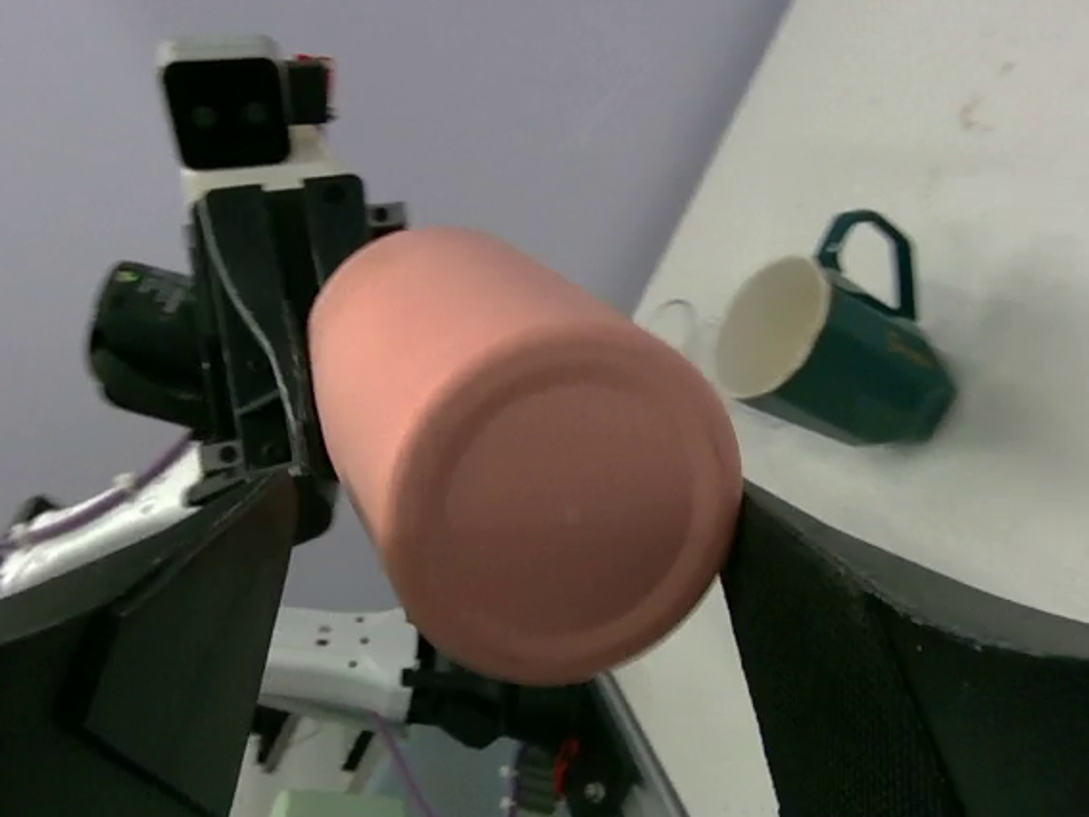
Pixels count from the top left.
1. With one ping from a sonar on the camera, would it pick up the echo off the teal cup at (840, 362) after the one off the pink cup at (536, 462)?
yes
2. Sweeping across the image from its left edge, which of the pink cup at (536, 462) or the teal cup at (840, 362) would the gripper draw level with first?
the pink cup
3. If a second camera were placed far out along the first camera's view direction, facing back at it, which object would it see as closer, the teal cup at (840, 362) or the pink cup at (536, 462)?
the teal cup
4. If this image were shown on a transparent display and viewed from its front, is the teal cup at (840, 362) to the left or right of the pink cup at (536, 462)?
right
